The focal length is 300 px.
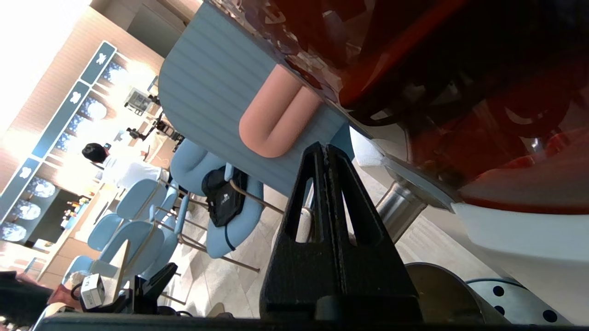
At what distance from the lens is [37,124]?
14.519 ft

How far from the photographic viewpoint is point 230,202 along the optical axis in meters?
1.652

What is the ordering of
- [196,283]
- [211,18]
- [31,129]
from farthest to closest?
[31,129], [196,283], [211,18]

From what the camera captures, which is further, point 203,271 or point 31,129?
point 31,129

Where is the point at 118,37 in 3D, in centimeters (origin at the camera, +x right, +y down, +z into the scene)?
(-287.1, -207.5, 475.1)

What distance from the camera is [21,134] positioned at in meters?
4.349

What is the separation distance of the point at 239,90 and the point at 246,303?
143.4 cm

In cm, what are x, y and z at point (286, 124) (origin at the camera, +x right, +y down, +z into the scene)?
(-3.4, -15.6, 112.6)

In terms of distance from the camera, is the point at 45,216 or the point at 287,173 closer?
the point at 287,173

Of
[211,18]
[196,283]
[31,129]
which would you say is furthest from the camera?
[31,129]

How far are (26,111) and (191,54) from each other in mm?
4920

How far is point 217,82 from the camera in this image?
1063 millimetres

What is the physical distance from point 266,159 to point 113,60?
4.872 meters

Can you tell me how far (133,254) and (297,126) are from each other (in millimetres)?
1766

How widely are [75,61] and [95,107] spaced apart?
0.723m

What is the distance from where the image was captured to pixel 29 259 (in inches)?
177.54

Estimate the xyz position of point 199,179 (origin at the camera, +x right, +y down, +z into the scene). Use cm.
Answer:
(-59.4, 8.8, 183.9)

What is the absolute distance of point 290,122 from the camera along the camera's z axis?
1.127m

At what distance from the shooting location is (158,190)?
3.098m

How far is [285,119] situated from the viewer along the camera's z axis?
3.693 feet

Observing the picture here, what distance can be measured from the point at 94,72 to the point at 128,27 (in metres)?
0.915

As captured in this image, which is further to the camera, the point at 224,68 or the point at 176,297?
the point at 176,297

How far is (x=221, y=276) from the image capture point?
238.1 centimetres
